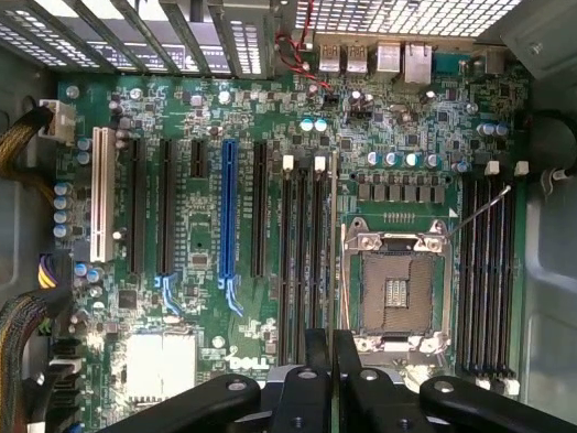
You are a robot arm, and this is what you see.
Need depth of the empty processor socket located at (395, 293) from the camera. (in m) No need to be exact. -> 0.30
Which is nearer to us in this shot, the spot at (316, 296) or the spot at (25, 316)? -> spot at (25, 316)
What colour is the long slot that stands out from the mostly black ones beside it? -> The slot that stands out is blue.
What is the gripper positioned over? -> The gripper is positioned over a computer motherboard inside an open case.
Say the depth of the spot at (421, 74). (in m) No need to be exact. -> 0.27
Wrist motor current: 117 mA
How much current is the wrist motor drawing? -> The wrist motor is drawing 117 mA.
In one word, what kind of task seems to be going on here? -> Assembly
